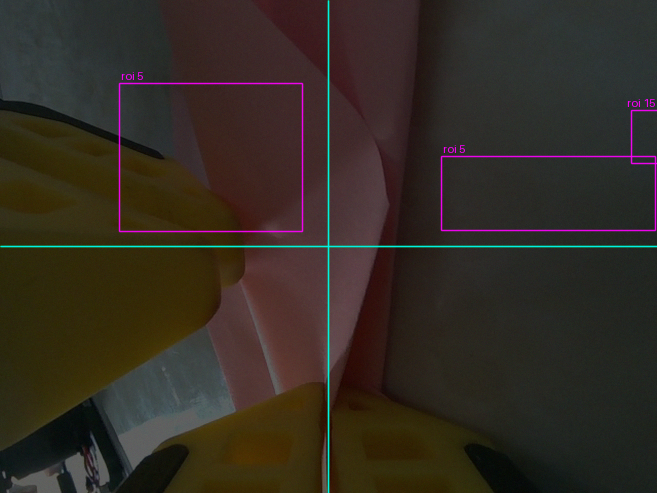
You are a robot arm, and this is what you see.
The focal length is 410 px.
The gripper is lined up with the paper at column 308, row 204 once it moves 0.5 cm left and 4.4 cm up.
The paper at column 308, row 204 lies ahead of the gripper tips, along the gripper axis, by 1.4 cm.
